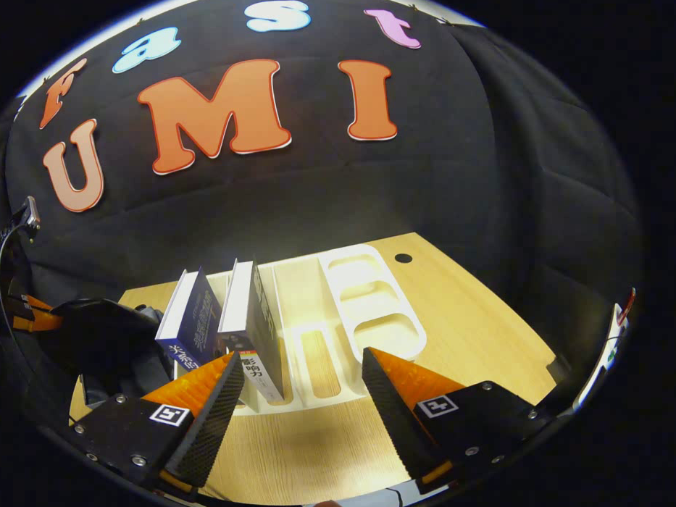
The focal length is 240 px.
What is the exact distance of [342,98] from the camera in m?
0.457

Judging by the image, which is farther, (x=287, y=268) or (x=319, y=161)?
(x=319, y=161)

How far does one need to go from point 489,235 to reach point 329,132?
2.957 ft

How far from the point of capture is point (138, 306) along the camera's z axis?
52.3cm

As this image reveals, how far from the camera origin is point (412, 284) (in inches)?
23.26

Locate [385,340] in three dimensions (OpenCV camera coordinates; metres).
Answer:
(0.070, 0.133, 0.292)

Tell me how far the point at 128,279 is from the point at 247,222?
507 millimetres

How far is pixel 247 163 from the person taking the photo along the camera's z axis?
1.625 feet

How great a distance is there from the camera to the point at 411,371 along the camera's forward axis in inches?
4.29

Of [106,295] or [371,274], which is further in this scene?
[106,295]

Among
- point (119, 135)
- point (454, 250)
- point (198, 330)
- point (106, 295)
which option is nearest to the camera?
point (198, 330)

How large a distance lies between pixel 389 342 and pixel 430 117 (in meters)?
0.697

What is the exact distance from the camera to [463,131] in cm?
61.0

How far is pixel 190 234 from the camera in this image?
56.3 centimetres

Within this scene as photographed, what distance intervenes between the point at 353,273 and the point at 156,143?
0.557 meters

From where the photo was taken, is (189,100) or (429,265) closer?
(189,100)

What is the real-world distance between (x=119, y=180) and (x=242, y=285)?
0.525 m

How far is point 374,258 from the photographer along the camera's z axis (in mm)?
394

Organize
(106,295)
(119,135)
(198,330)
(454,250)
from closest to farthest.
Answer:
(198,330) → (119,135) → (106,295) → (454,250)

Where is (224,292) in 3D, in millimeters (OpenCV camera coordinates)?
(-205, 83, 382)

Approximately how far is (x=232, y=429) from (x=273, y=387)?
150mm

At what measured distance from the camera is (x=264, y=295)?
356mm

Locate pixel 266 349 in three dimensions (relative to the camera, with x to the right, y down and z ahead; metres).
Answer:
(-0.095, 0.155, 0.290)
